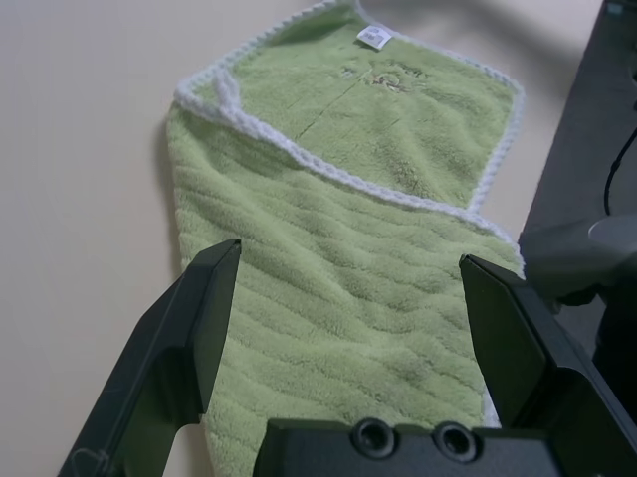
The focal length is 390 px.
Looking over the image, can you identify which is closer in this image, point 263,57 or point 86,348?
point 86,348

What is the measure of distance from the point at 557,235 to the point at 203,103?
0.458 meters

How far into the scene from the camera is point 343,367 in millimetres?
182

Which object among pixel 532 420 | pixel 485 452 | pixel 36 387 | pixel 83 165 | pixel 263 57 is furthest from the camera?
pixel 263 57

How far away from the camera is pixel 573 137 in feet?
4.386

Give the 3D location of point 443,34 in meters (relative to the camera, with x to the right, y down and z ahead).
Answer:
(0.126, -0.209, 0.395)

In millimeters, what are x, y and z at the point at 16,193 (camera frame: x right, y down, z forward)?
(-181, -29, 234)

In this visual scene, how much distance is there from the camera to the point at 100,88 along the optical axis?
295 millimetres

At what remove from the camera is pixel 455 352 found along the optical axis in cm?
19.7

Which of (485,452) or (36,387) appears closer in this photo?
(485,452)

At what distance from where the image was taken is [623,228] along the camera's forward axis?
1.456 feet

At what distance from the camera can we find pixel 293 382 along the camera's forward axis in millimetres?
176

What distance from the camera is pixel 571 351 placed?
82 millimetres

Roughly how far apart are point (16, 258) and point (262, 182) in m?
0.141

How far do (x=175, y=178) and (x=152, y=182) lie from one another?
22mm

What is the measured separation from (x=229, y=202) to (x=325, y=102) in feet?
0.430

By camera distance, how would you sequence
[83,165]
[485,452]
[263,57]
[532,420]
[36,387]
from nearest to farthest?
[485,452]
[532,420]
[36,387]
[83,165]
[263,57]

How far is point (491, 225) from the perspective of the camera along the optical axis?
0.807 feet

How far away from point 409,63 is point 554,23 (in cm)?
19.3

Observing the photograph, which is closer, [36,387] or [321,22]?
[36,387]

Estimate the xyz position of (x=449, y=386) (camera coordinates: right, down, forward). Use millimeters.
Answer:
(63, 70, 188)

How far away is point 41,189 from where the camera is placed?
23.8cm

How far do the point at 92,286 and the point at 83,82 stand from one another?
0.180 meters
